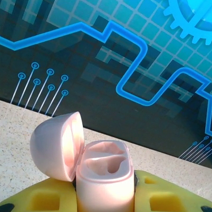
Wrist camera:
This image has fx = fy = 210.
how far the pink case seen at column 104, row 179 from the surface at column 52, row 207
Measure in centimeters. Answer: Approx. 2.3 cm.
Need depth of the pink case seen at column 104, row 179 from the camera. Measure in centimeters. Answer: Approx. 6.5 cm.
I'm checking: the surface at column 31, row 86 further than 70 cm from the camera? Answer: No.
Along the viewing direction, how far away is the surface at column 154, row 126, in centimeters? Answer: Approx. 65.4 cm.
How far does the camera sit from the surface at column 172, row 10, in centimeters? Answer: Approx. 44.1 cm.
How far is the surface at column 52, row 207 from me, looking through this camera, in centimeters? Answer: Approx. 7.1 cm.
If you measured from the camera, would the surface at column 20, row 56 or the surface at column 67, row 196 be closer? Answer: The surface at column 67, row 196.
